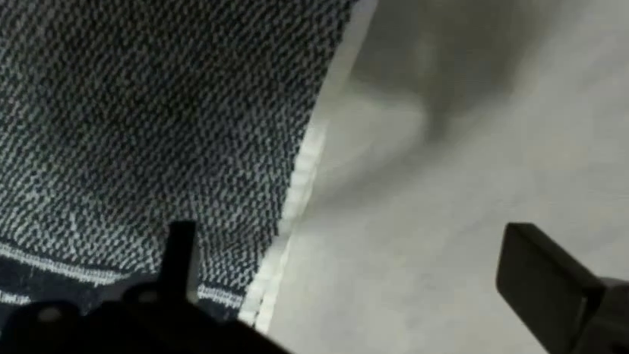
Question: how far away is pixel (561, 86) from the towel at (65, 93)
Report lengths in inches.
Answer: about 7.4 in

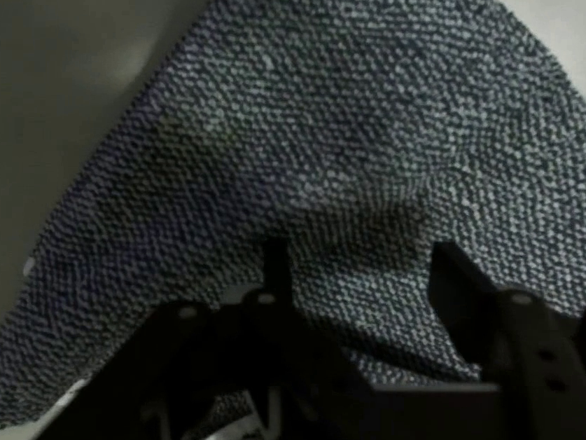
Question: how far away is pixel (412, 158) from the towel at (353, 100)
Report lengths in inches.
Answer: about 1.1 in

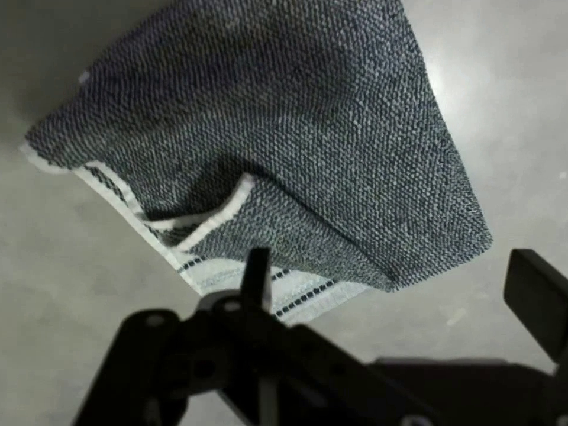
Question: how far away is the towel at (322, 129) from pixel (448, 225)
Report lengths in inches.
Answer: about 4.5 in

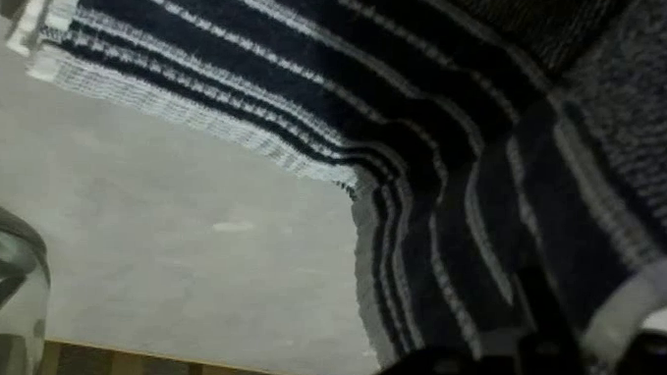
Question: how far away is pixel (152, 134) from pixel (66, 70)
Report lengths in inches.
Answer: about 2.5 in

